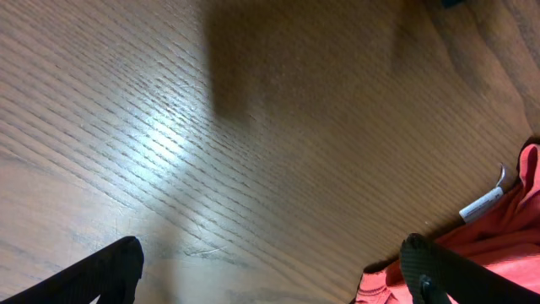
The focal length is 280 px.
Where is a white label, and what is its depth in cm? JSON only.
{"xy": [481, 205], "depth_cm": 19.5}
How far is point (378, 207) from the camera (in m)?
0.189
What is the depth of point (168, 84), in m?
0.145
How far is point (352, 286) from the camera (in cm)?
21.8
